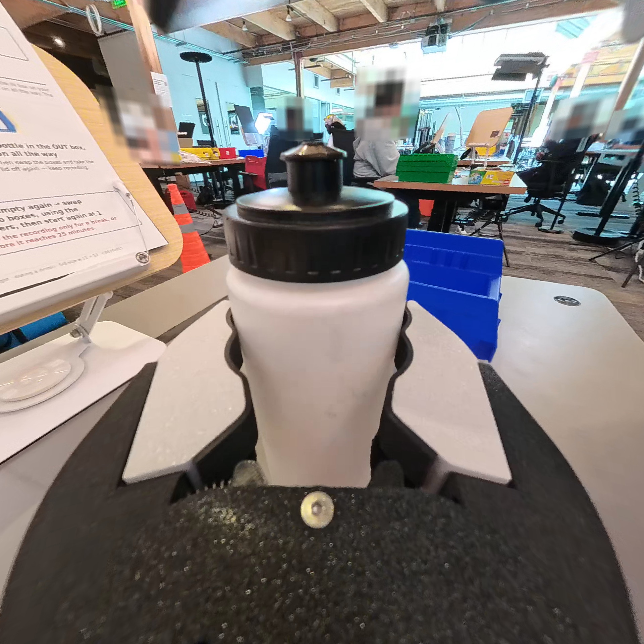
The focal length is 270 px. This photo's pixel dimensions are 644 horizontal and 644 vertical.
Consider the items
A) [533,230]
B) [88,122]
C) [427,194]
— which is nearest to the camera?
[88,122]

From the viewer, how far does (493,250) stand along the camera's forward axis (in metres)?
0.41

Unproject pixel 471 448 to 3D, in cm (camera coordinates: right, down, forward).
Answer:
(3.5, 2.9, 6.3)

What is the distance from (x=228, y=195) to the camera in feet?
15.86

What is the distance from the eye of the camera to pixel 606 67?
4.47m

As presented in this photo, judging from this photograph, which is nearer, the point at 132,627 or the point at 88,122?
the point at 132,627

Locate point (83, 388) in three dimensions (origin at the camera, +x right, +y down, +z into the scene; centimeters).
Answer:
(-26.2, 7.3, 29.6)

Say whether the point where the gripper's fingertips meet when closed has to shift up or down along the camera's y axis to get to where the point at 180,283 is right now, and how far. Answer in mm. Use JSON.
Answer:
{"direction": "up", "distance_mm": 66}

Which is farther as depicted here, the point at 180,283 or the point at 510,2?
the point at 510,2

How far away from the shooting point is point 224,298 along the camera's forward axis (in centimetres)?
47.8

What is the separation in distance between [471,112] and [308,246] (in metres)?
5.91

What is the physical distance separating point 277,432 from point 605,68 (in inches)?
303.89

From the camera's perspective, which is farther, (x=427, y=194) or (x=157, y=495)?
(x=427, y=194)

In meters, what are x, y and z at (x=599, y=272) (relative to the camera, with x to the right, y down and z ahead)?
(2.245, -0.398, 2.188)

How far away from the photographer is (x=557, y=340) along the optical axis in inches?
14.21

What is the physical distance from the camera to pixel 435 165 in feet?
4.65

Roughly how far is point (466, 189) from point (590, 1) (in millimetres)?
6383

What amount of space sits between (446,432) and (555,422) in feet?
0.91

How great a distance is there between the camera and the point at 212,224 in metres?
3.67

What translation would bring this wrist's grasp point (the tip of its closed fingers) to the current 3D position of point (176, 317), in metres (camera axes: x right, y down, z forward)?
(-0.227, 0.003, 0.281)

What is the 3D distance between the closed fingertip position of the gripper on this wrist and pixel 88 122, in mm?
339

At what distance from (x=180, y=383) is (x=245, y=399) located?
0.02 meters

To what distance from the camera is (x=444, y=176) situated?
1.42m

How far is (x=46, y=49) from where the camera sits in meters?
4.82

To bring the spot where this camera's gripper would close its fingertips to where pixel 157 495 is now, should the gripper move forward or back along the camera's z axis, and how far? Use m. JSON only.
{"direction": "back", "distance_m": 0.089}

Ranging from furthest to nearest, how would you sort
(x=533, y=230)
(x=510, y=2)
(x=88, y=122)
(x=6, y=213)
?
(x=510, y=2) → (x=533, y=230) → (x=88, y=122) → (x=6, y=213)

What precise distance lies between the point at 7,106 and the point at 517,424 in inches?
16.33
